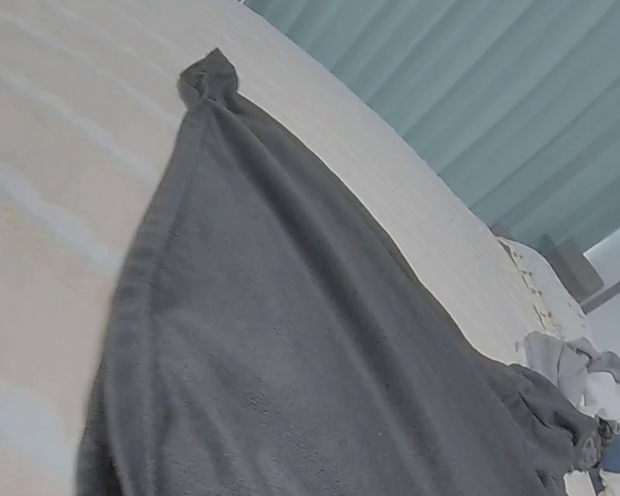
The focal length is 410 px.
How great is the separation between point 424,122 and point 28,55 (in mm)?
1647

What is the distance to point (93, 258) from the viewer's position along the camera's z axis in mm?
142

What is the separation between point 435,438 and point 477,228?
3.695ft

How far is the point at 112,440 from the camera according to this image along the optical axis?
9.4 cm

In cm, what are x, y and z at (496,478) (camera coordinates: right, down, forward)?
(13.8, 14.4, 26.1)

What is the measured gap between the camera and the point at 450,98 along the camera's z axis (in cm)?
164.6

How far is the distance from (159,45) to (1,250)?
0.329 meters

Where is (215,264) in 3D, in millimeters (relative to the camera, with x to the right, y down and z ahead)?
(-42, 7, 187)

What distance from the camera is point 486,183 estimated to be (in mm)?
1776

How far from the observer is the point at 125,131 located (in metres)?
0.221

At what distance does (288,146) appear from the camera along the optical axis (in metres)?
0.334

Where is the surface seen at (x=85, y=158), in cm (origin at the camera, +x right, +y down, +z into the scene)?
(-10.3, -4.8, 18.0)

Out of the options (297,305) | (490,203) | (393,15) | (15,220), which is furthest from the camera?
(490,203)

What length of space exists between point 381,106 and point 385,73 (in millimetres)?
126

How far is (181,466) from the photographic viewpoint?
0.103 meters

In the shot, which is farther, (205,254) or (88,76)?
(88,76)

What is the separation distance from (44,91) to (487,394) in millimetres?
358

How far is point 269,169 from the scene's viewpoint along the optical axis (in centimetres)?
27.9

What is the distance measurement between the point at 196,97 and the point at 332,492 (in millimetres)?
288

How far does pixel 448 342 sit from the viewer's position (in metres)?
0.307

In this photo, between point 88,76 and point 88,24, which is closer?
point 88,76

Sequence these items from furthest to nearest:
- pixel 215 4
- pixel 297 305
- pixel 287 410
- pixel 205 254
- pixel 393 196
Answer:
1. pixel 215 4
2. pixel 393 196
3. pixel 297 305
4. pixel 205 254
5. pixel 287 410
